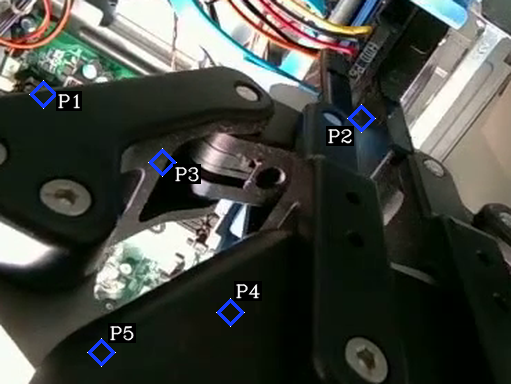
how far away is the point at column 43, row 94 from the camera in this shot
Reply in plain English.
Approximately 8.6 cm.
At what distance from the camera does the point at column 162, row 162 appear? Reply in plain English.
Approximately 9.7 cm.
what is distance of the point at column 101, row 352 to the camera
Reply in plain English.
It's roughly 6.4 cm from the lens.
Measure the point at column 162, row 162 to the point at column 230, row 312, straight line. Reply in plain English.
Best guess: 3.4 cm.
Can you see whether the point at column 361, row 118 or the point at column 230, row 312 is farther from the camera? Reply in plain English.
That's the point at column 361, row 118.
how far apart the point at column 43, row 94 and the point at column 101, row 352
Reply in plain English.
Straight line: 4.3 cm.
